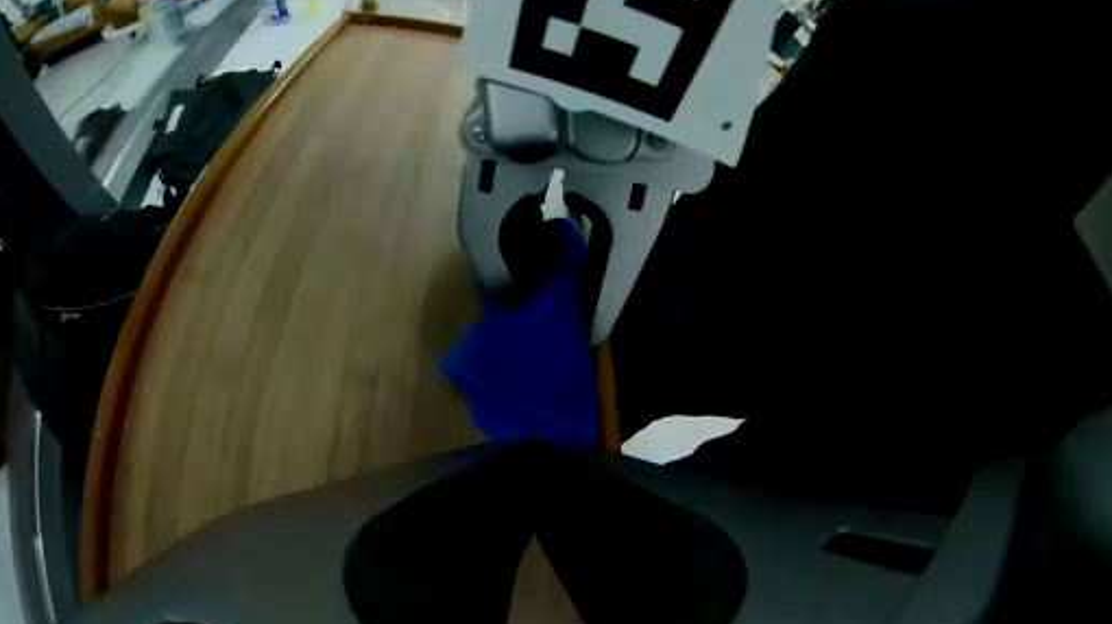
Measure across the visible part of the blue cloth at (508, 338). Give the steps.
Real size ≈ 6.3 cm
Opposite edges: (457, 343), (587, 332)
Size in pixels = √((587 - 457)² + (343 - 332)²) = 130 px
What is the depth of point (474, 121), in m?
0.118
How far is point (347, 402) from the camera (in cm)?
15.9
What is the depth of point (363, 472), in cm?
14.6
